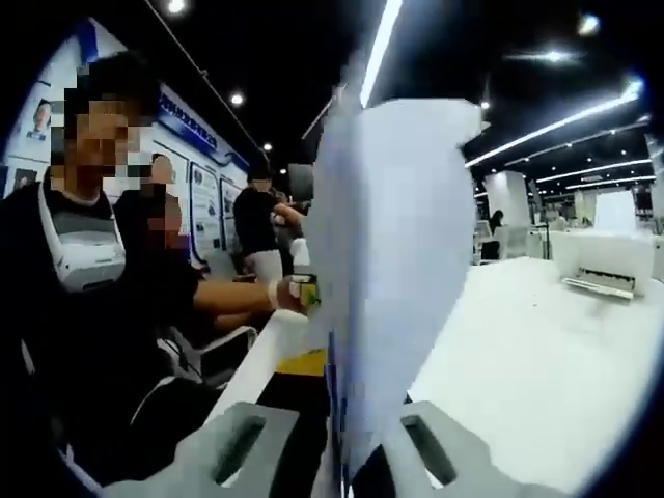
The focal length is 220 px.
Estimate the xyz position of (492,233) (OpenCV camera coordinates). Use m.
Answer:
(2.603, -0.295, 2.872)

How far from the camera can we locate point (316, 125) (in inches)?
41.29

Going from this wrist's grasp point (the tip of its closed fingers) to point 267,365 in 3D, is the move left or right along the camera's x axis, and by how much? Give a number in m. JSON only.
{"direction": "left", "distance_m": 0.107}

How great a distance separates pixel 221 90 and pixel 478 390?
3.325 meters

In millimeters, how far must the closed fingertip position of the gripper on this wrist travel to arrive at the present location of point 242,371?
225

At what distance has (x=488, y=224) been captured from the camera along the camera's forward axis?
115.44 inches

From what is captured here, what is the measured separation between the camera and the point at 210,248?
2225 mm

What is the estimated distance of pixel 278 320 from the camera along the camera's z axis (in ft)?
1.551

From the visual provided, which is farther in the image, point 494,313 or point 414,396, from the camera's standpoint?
point 494,313

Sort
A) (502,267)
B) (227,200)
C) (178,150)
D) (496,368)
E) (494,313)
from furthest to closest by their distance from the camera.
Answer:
(227,200) > (178,150) > (502,267) > (494,313) > (496,368)

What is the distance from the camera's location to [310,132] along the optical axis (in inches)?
44.52

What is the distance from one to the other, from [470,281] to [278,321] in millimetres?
580

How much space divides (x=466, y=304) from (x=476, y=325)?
0.391 feet

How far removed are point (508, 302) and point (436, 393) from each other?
34.5 centimetres

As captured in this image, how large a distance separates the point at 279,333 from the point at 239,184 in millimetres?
3512

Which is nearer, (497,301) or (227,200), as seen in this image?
(497,301)

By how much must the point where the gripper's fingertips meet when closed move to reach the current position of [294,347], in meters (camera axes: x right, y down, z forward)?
(-0.076, 0.104, 0.212)

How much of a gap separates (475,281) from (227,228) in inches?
114.99

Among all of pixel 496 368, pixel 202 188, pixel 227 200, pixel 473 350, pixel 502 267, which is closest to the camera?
pixel 496 368

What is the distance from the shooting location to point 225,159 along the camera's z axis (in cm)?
274.6

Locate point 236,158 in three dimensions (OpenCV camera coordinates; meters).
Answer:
(-1.616, -1.568, 3.158)

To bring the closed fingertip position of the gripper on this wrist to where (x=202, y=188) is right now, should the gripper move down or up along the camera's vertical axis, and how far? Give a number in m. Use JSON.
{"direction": "up", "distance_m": 0.790}

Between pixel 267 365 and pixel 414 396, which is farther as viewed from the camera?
pixel 267 365

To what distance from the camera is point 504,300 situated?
38.9cm

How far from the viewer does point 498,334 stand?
0.261 meters

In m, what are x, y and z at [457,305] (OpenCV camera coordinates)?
(0.280, 0.121, 0.427)

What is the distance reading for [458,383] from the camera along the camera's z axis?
0.188 metres
